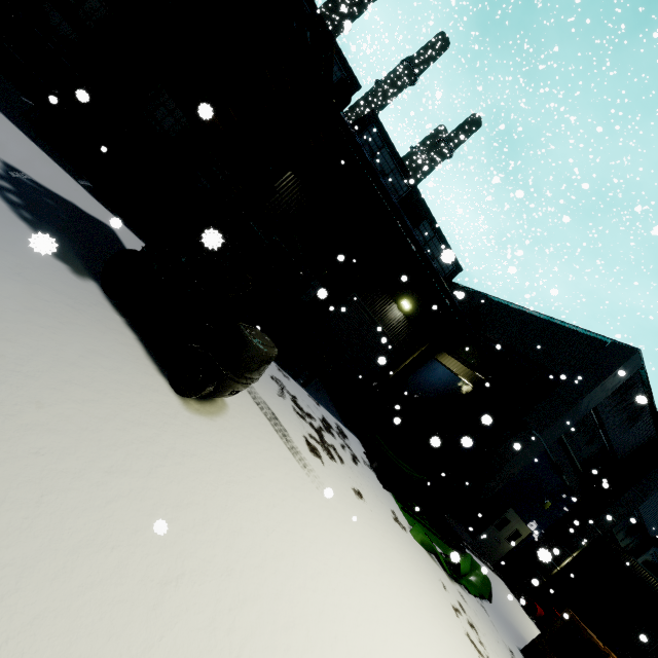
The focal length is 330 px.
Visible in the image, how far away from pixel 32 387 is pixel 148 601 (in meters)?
1.77

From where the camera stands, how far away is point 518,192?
21.9ft

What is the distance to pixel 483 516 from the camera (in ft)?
44.7

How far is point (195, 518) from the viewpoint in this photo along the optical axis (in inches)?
115

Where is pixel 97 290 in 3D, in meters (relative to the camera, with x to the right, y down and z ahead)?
(-3.09, -0.51, 4.39)

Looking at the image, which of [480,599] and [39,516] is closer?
[39,516]

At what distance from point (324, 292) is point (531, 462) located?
1277 cm

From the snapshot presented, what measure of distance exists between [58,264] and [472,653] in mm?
9158

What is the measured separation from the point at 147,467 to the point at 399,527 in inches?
277

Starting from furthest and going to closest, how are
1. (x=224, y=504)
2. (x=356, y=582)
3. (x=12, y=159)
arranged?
(x=12, y=159) → (x=356, y=582) → (x=224, y=504)

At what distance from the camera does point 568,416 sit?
12734 millimetres

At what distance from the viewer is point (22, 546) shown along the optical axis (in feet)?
5.83

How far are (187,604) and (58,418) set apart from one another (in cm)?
166

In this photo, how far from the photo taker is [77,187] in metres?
6.74

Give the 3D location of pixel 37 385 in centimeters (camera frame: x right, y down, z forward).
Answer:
(-228, 44, 258)

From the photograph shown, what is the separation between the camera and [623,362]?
1258cm

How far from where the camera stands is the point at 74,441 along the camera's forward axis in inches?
97.8

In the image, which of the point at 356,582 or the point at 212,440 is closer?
the point at 212,440

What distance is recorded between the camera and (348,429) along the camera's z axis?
11.6 meters

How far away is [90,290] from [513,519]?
1801cm

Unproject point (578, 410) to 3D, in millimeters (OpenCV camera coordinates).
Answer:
(9692, 3177, 12789)

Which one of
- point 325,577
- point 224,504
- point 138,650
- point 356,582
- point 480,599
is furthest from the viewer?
point 480,599

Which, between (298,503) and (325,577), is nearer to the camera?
(325,577)
